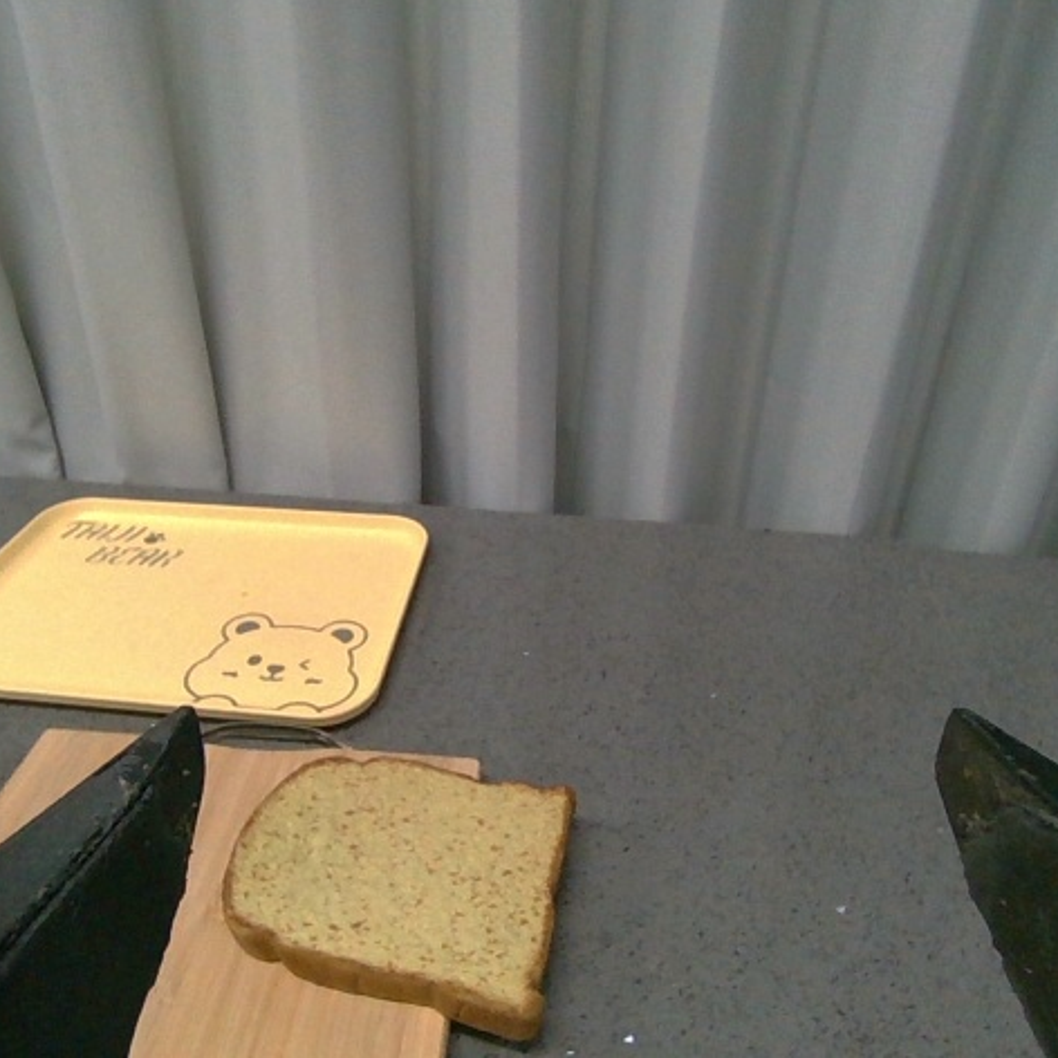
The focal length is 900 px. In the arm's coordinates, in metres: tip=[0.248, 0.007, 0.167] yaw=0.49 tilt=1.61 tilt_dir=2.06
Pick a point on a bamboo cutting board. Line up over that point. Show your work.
Bamboo cutting board: at (225, 1003)
Where the gripper would land: below the picture
Gap right in the picture ≈ -0.117 m
Gap up in the picture ≈ 0.146 m
Picture right, in the arm's axes = (cos(yaw), sin(yaw)) = (cos(0.49), sin(0.49)) = (0.882, 0.471)
Picture up, in the arm's axes = (-sin(yaw), cos(yaw)) = (-0.471, 0.882)
Move = gap right × picture right + gap up × picture up = -0.117 × (0.882, 0.471) + 0.146 × (-0.471, 0.882) = (-0.172, 0.074) m
Goal = tip + move = (0.248, 0.007) + (-0.172, 0.074) = (0.076, 0.081) m
Distance to move = √((-0.172)² + 0.074²) = 0.187 m
Lined up already (within 0.02 m)? 0.187 ≥ 0.02, so no
